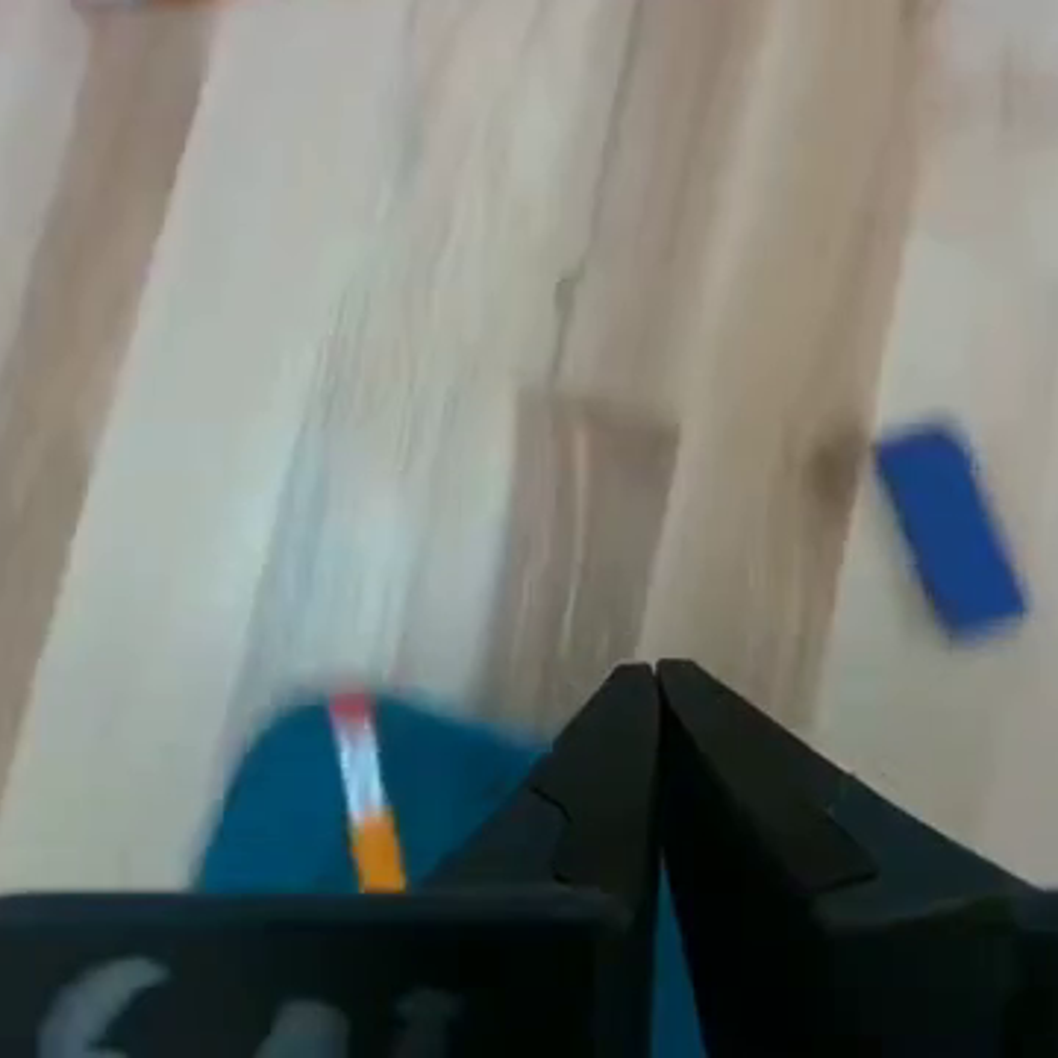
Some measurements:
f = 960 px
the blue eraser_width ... 0.021 m.
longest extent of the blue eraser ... 0.049 m.
